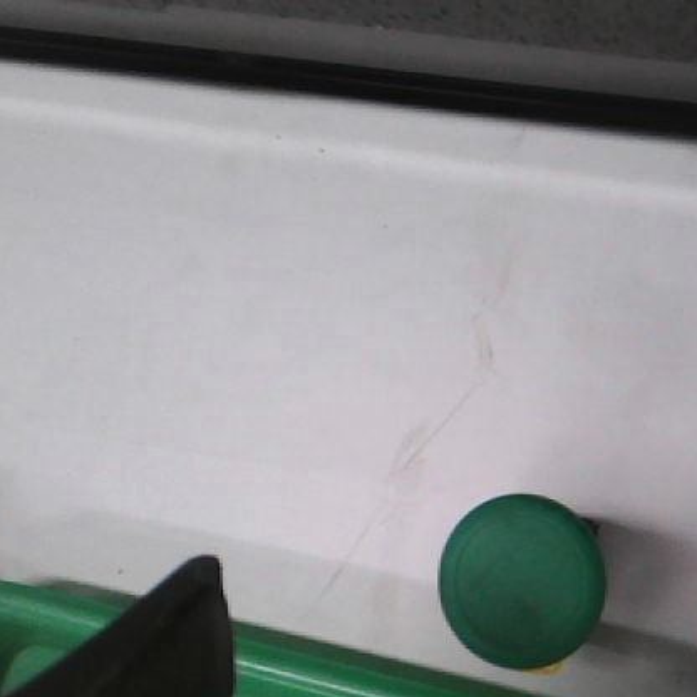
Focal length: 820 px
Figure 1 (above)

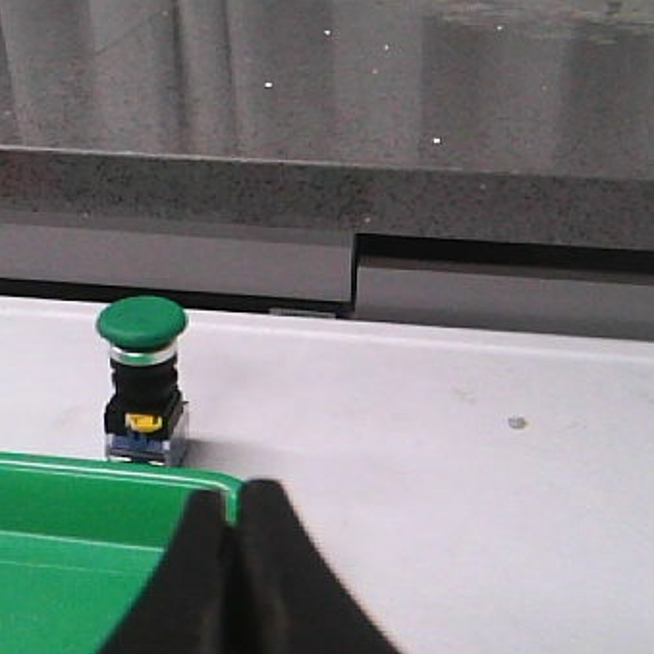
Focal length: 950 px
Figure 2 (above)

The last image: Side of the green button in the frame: left.
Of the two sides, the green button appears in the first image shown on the right.
